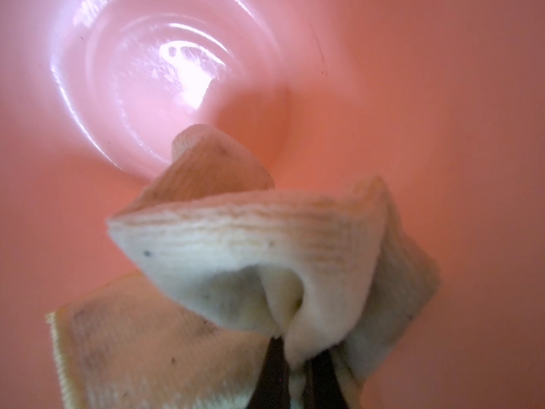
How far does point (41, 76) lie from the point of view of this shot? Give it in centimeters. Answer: 16.5 cm
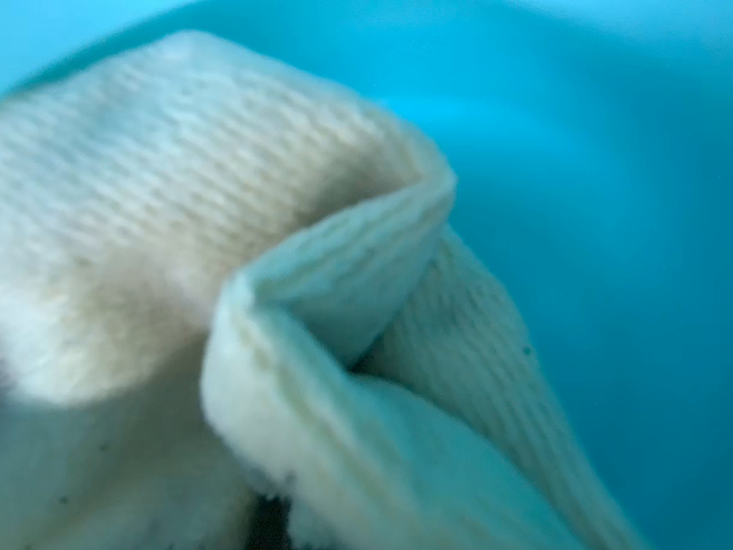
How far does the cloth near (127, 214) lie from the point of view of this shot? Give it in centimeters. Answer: 5.5 cm
